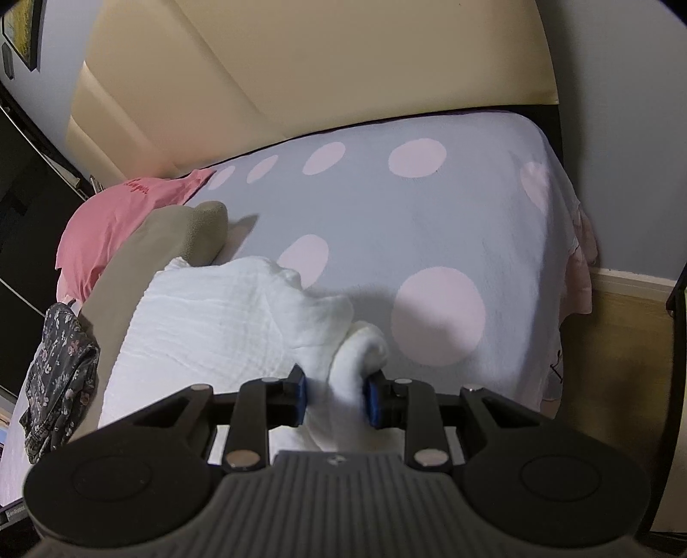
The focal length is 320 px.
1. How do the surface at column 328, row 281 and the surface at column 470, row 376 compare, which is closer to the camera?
The surface at column 470, row 376.
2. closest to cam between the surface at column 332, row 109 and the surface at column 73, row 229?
The surface at column 332, row 109.
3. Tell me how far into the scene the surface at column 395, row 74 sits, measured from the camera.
34.4 centimetres.
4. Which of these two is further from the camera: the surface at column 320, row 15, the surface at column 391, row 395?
The surface at column 320, row 15.
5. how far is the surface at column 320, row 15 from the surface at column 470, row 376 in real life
42.5 centimetres.
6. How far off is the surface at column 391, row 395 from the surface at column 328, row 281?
19.1 centimetres.
